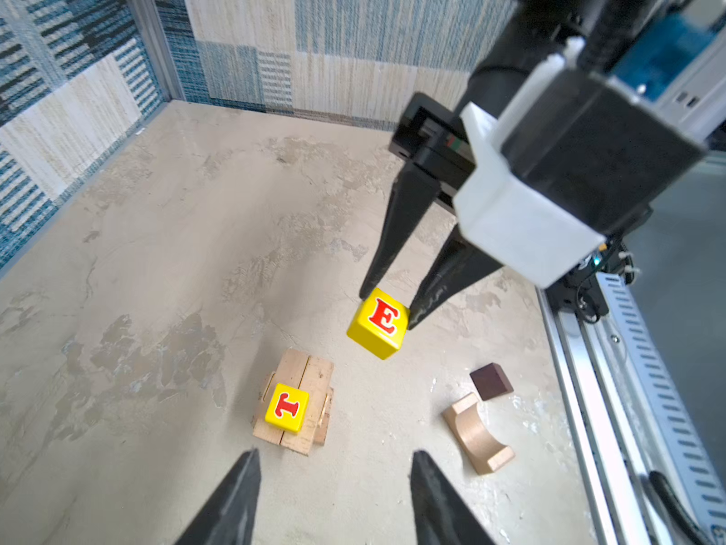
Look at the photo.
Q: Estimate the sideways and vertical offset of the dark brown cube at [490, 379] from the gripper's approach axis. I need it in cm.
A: Right 17.3 centimeters and down 16.9 centimeters.
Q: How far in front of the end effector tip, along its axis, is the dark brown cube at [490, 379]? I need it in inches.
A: ~7.2 inches.
